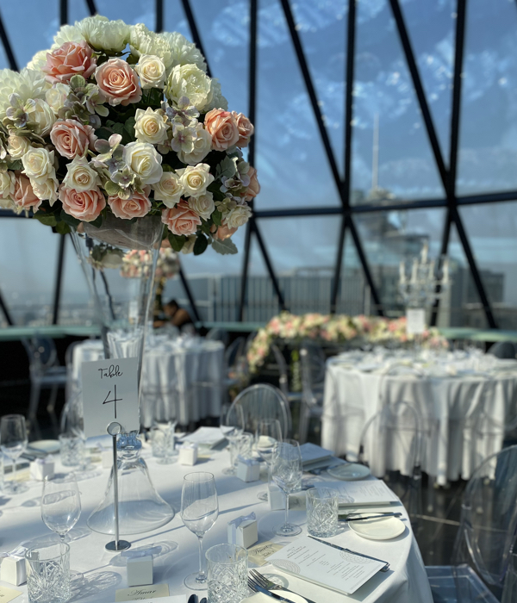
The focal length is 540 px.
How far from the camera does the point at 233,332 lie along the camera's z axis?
9.19 m

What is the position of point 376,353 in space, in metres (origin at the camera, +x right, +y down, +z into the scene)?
(1.17, 0.52, 5.35)

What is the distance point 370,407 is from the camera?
4348mm

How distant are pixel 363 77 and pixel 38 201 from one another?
7.54m

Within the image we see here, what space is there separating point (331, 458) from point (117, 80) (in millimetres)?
1560

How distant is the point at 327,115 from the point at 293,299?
3074 millimetres

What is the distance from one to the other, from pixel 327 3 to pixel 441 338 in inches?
203

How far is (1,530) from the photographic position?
155 cm

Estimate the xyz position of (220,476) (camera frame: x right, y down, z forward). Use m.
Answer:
(-0.14, 0.64, 1.95)

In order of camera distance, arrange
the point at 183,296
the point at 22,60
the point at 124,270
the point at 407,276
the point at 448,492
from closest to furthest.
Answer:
the point at 124,270 < the point at 448,492 < the point at 407,276 < the point at 22,60 < the point at 183,296

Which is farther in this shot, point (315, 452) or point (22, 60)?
point (22, 60)

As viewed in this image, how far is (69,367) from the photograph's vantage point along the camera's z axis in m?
6.06

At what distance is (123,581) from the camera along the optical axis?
4.17 ft

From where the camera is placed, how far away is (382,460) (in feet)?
12.4

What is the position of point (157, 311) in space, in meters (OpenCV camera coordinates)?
(-1.19, 0.12, 6.28)

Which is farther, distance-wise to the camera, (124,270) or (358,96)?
(358,96)

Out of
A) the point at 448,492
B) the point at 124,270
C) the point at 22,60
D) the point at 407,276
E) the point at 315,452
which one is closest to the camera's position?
the point at 124,270

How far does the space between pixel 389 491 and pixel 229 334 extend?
7.48m

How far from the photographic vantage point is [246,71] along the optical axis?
8.41m

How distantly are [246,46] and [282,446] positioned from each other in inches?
312

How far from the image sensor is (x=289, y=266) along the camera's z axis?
9320 mm

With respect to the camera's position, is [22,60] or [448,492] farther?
[22,60]

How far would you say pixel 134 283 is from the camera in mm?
1663
